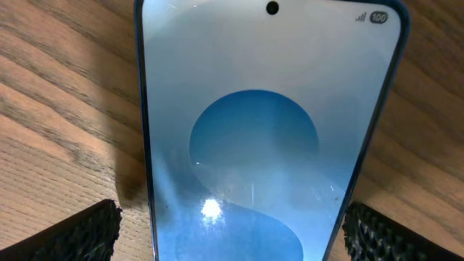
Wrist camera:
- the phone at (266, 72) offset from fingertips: Right: 0.011 metres, up: 0.057 metres and back: 0.001 metres
